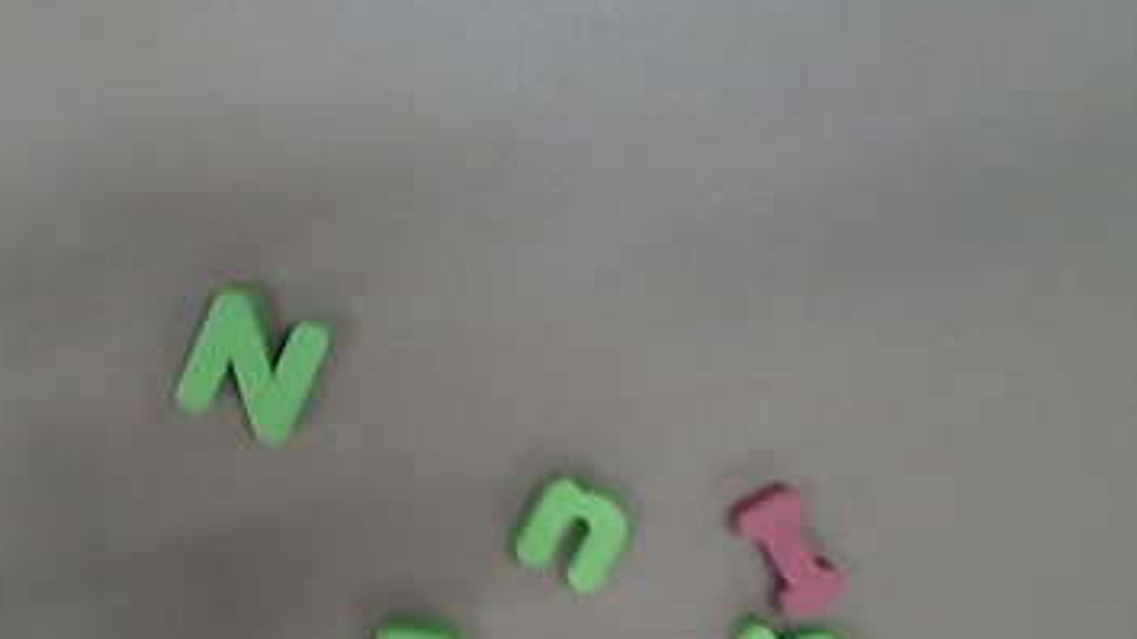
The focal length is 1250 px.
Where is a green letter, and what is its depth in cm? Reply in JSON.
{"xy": [570, 505], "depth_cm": 30.7}
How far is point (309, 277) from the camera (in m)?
0.305
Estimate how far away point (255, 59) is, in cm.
29.9
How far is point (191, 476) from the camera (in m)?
0.311
